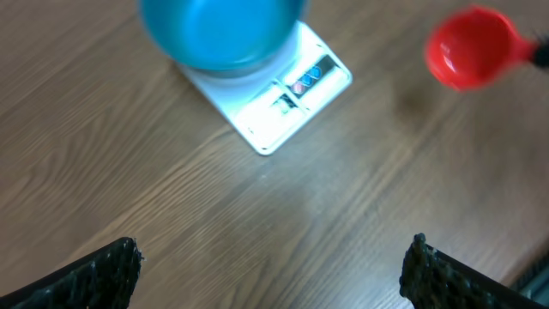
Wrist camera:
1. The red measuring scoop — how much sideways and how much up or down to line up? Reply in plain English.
In the wrist camera view, aligning the jaws with the red measuring scoop takes a move of 17.7 centimeters to the right and 5.1 centimeters up.
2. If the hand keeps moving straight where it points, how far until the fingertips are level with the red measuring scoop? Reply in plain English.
The forward offset of the red measuring scoop from the gripper's fingertips along the gripper's axis is 18.9 centimeters.
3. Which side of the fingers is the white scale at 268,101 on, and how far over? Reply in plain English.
Seen from the wrist camera, the white scale is offset from the fingertips by 0.9 centimeters to the left.
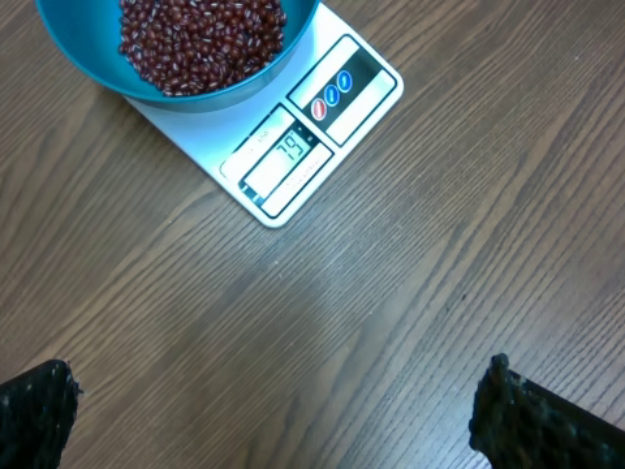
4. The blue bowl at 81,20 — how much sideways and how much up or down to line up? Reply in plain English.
In the wrist camera view, aligning the jaws with the blue bowl takes a move of 12.6 centimeters to the left and 7.8 centimeters up.
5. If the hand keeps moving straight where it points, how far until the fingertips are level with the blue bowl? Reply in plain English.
The forward offset of the blue bowl from the gripper's fingertips along the gripper's axis is 22.6 centimeters.
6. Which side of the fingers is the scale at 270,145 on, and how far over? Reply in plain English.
Seen from the wrist camera, the scale is offset from the fingertips by 0.9 centimeters to the left.
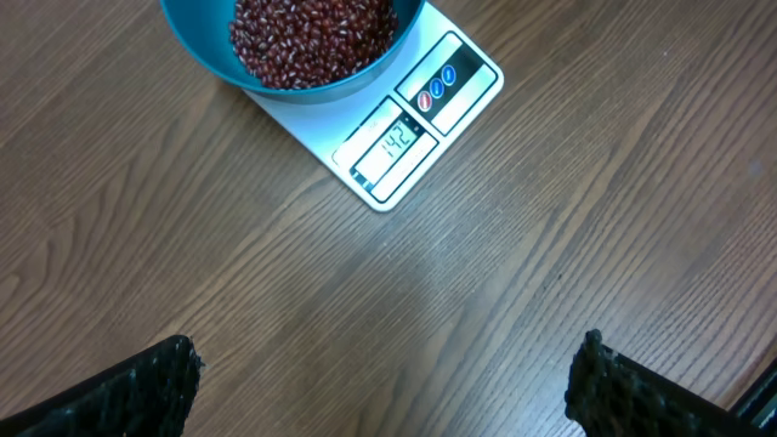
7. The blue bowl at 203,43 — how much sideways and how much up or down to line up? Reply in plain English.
In the wrist camera view, aligning the jaws with the blue bowl takes a move of 12.3 centimeters to the left and 6.3 centimeters up.
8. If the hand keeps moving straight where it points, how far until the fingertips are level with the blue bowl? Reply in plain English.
The forward offset of the blue bowl from the gripper's fingertips along the gripper's axis is 21.1 centimeters.
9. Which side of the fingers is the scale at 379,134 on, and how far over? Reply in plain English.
Seen from the wrist camera, the scale is offset from the fingertips by 0.9 centimeters to the left.
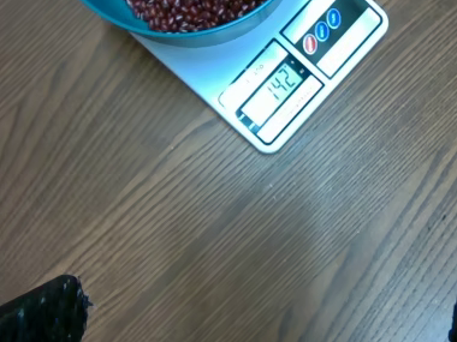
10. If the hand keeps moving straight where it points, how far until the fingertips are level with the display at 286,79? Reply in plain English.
The forward offset of the display at 286,79 from the gripper's fingertips along the gripper's axis is 23.8 centimeters.
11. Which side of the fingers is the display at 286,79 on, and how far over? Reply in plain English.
Seen from the wrist camera, the display at 286,79 is offset from the fingertips by 0.8 centimeters to the right.
